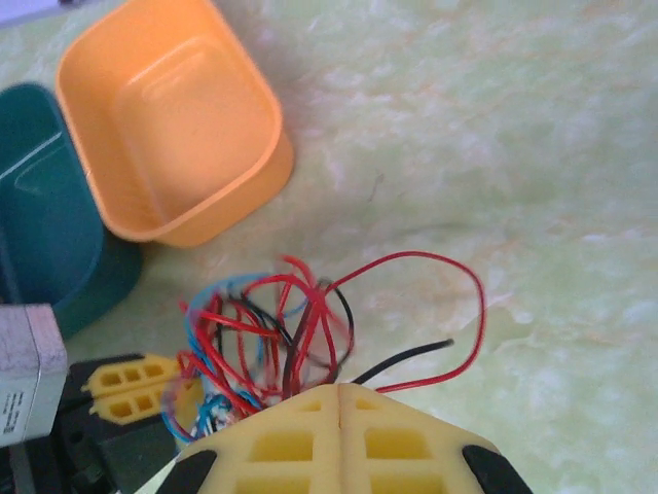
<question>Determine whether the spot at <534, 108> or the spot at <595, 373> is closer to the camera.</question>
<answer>spot at <595, 373></answer>
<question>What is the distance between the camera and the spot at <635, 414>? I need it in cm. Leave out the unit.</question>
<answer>24.8</answer>
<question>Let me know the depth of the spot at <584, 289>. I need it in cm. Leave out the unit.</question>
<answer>27.4</answer>
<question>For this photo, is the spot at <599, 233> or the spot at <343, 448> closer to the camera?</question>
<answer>spot at <343, 448></answer>
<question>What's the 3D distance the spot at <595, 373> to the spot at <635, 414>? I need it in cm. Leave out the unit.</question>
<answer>3.0</answer>
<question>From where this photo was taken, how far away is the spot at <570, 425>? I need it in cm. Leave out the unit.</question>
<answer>25.5</answer>
